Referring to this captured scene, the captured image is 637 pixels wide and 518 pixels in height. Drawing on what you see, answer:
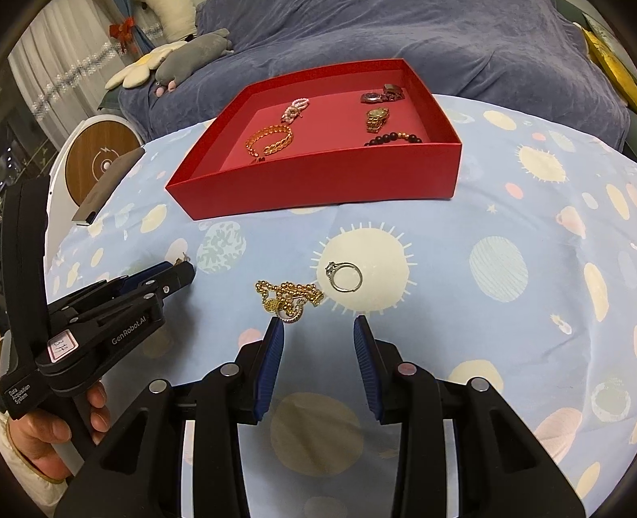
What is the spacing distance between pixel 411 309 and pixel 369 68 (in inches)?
12.72

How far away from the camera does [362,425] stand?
109 mm

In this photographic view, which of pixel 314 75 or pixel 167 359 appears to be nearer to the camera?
pixel 167 359

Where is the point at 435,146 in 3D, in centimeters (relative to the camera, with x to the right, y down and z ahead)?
(7.2, -7.0, 13.0)

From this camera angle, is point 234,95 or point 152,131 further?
point 152,131

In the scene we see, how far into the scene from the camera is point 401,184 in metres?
0.16

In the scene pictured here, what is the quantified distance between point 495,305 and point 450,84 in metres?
0.70

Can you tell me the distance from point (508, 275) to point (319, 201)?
0.15 metres

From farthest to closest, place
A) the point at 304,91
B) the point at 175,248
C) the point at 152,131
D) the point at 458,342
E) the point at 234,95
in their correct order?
the point at 152,131
the point at 234,95
the point at 304,91
the point at 175,248
the point at 458,342

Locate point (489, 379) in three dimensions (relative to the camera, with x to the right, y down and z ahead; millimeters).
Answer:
(96, 67, 102)

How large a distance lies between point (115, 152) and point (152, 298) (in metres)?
1.21

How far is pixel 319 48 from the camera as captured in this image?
1.860ft

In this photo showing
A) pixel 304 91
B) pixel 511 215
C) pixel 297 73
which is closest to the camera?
pixel 511 215

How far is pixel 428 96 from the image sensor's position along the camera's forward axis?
0.18m

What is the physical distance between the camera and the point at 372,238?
0.17m

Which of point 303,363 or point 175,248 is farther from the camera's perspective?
point 175,248

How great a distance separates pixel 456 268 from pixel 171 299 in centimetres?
21.9

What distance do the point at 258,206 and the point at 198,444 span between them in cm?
18.2

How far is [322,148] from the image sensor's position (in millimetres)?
237

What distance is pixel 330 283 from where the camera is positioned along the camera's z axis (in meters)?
0.16

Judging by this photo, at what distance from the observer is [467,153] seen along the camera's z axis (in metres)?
0.19

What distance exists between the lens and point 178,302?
0.18 meters

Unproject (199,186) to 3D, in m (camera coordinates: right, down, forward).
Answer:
(-0.098, -0.060, 0.183)
